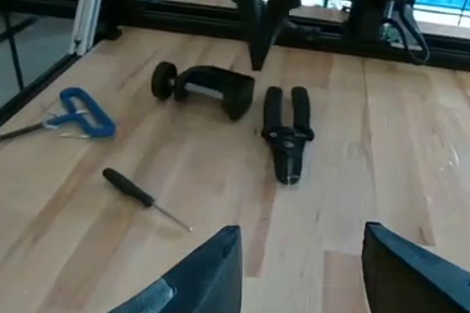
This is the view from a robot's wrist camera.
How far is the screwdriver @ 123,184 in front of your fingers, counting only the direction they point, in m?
Around 0.213m to go.
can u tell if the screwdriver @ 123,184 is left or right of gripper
Looks like left.
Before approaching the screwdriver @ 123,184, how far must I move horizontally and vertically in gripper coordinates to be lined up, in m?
Shift 0.128m left and 0.070m down.
